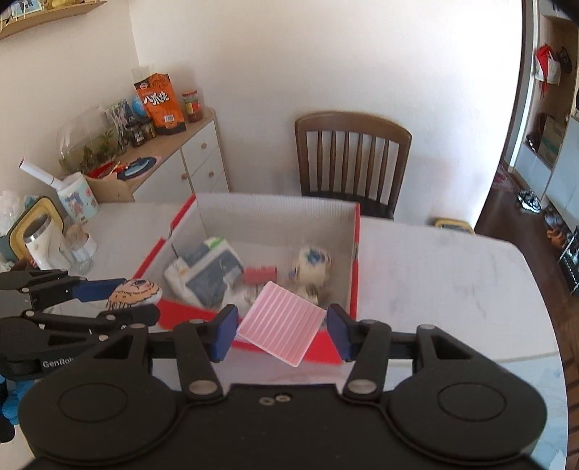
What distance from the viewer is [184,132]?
94.0cm

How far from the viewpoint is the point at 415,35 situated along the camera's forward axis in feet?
2.17

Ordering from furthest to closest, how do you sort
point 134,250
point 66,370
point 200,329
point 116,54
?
point 116,54 > point 134,250 > point 200,329 > point 66,370

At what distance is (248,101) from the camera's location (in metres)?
1.01

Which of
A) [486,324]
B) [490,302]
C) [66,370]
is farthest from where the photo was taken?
[490,302]

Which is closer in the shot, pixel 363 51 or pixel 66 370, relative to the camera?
pixel 66 370

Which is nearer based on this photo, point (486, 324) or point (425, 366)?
point (425, 366)

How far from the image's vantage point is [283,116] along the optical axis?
103.2 cm

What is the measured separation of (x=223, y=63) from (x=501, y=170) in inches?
111.08

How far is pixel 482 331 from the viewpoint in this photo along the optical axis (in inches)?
12.85

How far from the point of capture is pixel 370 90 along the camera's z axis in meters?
0.87

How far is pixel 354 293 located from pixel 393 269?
185 mm

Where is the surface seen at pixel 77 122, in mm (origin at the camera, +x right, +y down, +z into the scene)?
(-699, -424, 645)

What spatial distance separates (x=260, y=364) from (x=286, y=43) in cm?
103.4

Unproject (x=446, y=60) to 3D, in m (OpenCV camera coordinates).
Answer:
(0.612, -0.697, 0.689)

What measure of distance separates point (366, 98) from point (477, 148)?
21.38 inches

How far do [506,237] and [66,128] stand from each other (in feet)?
8.42

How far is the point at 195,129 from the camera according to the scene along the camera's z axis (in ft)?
3.12

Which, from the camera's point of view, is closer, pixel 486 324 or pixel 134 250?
pixel 486 324

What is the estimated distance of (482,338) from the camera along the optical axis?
0.32 meters

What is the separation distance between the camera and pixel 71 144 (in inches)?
25.00

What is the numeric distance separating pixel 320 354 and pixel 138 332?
0.872ft

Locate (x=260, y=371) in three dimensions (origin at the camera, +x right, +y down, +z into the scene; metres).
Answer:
(-0.031, 0.166, 0.332)
